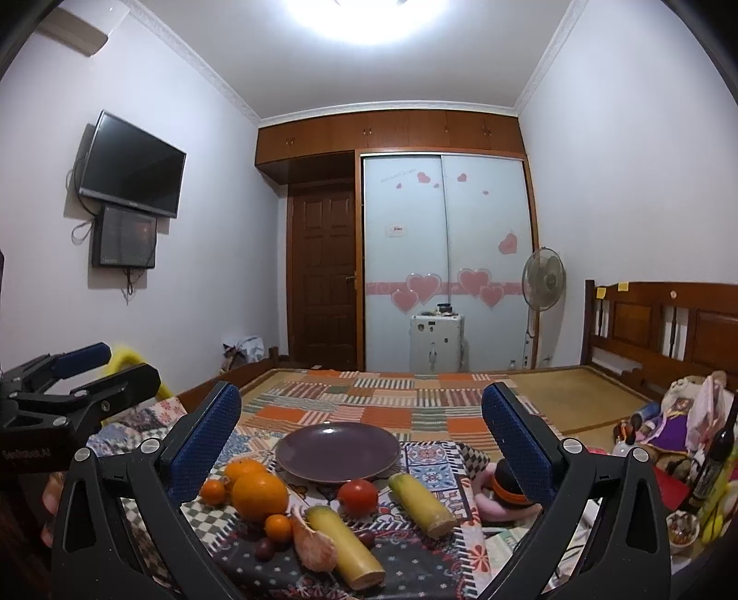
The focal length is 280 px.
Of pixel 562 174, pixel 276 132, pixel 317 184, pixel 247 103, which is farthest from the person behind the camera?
pixel 317 184

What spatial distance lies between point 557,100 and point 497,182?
95.6cm

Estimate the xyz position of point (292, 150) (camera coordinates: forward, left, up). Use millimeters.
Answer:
(2350, 635, 1463)

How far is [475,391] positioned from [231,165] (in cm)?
240.8

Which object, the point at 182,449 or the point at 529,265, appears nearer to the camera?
the point at 182,449

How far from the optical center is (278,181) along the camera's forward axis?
9.558 feet

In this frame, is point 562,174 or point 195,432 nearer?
point 195,432

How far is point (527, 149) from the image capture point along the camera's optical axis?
1962 millimetres

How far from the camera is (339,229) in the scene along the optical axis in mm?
2959

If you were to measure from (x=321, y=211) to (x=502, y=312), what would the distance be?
2099 mm

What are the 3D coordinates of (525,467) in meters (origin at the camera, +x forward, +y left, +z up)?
(0.072, -0.055, -0.054)

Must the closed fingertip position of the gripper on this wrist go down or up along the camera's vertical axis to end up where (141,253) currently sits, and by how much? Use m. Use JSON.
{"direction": "up", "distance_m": 0.310}

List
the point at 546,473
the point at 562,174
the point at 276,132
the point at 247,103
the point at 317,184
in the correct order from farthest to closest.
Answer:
the point at 317,184, the point at 276,132, the point at 247,103, the point at 562,174, the point at 546,473

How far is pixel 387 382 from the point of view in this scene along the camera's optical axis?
1.36 meters

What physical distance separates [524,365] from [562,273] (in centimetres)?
85.2

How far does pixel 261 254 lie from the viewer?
8.871 ft

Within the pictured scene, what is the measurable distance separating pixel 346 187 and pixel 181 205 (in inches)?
72.81

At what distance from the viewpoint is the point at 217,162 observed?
5.993 feet

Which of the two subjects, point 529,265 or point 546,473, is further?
point 529,265

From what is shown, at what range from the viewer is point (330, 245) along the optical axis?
298.4cm

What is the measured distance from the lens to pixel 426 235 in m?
2.25

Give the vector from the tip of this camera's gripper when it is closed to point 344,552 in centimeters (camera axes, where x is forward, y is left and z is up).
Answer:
(5.9, 1.6, -18.7)

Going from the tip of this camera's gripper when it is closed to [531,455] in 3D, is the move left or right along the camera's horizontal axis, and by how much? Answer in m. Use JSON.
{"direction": "right", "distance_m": 0.054}

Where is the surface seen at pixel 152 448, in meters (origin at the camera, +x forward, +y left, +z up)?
(0.063, 0.064, -0.044)

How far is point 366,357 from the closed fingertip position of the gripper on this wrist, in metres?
2.28

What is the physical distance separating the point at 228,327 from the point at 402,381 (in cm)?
149.0

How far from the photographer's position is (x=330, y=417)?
3.206 ft
